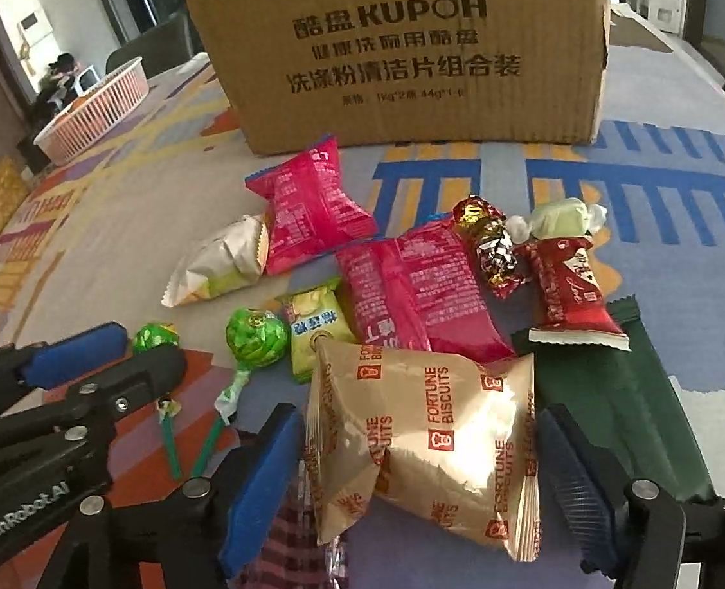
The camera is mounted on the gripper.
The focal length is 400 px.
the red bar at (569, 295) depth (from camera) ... 120 millimetres
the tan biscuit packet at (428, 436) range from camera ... 97 millimetres
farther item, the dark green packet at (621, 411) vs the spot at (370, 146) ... the spot at (370, 146)
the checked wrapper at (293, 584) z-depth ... 102 millimetres
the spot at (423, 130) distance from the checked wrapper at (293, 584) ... 232 millimetres
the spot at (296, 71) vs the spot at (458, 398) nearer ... the spot at (458, 398)
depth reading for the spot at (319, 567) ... 104 millimetres
